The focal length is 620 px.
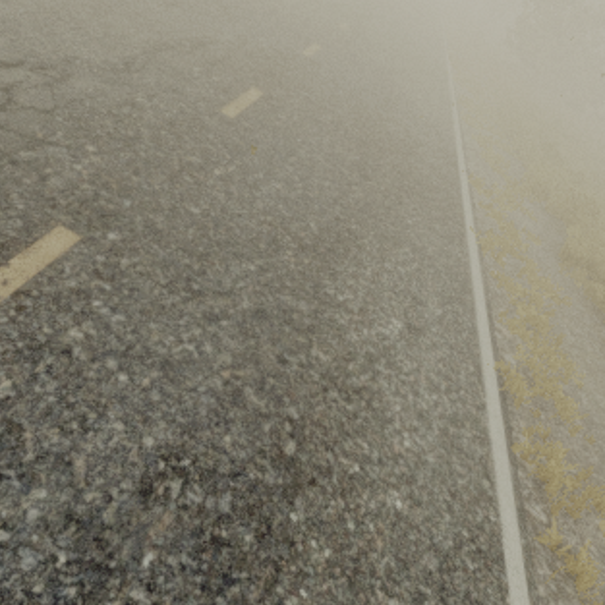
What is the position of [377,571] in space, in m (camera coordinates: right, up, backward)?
(0.42, -1.42, -3.61)

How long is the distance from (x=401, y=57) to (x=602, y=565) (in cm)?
1506

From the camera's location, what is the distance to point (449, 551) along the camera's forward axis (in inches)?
158

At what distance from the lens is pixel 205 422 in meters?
3.71

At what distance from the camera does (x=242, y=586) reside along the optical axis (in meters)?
3.14

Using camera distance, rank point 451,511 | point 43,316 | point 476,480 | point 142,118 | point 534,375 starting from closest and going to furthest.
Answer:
point 43,316
point 451,511
point 476,480
point 142,118
point 534,375

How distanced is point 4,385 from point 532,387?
4.85 metres

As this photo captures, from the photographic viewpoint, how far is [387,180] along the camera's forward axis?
838 cm

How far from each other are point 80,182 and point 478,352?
395 centimetres

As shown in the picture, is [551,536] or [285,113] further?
[285,113]

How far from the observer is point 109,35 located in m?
7.45

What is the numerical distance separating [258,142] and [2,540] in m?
5.24

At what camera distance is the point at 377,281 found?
6061 mm

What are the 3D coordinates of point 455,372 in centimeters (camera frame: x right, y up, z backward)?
(136, -58, -559)

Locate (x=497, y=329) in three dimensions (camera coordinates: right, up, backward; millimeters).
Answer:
(2200, -263, -6990)

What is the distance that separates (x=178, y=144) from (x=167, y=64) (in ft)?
7.05

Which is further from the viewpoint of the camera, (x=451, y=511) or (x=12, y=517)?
(x=451, y=511)

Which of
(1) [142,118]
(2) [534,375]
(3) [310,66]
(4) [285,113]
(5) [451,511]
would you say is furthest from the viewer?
(3) [310,66]

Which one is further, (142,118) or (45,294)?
(142,118)

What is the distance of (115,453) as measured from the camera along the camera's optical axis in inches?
129

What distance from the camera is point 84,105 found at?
18.9ft

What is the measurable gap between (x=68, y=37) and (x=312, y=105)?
370cm

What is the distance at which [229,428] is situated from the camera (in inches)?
148
